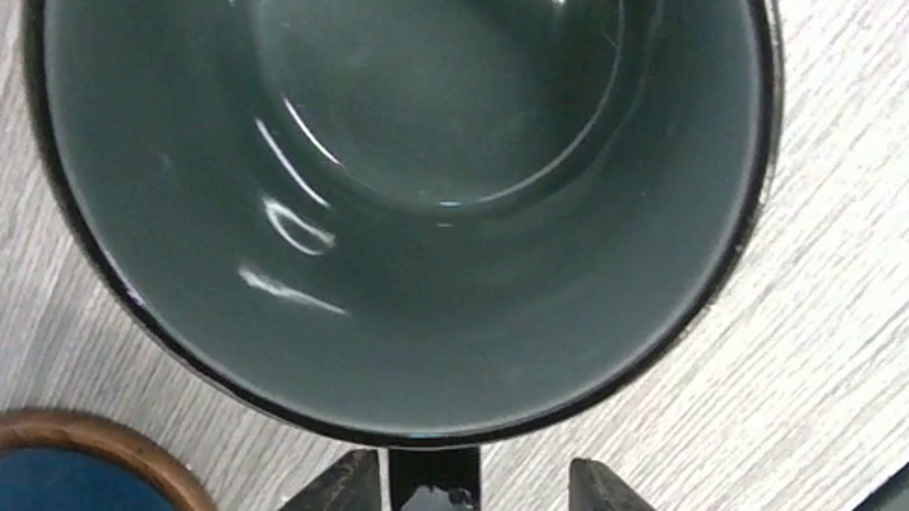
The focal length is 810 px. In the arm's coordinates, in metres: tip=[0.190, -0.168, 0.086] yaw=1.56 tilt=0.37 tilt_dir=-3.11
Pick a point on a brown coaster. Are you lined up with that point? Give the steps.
Brown coaster: at (85, 433)
Spot straight below the gripper: (479, 300)
Offset right in the image: about -0.114 m
Offset up in the image: about -0.040 m
Image right, in the arm's axes = (cos(yaw), sin(yaw)) = (cos(1.56), sin(1.56)) = (0.011, 1.000)
Image up, in the arm's axes = (-sin(yaw), cos(yaw)) = (-1.000, 0.011)
Move = offset right * image right + offset up * image up = -0.114 * (0.011, 1.000) + (-0.040) * (-1.000, 0.011) = (0.039, -0.114) m
New position = tip + move = (0.190, -0.168) + (0.039, -0.114) = (0.229, -0.282) m
Distance to move = sqrt(0.039^2 + (-0.114)^2) = 0.120 m
Lined up (within 0.02 m)? 0.120 >= 0.02, so no
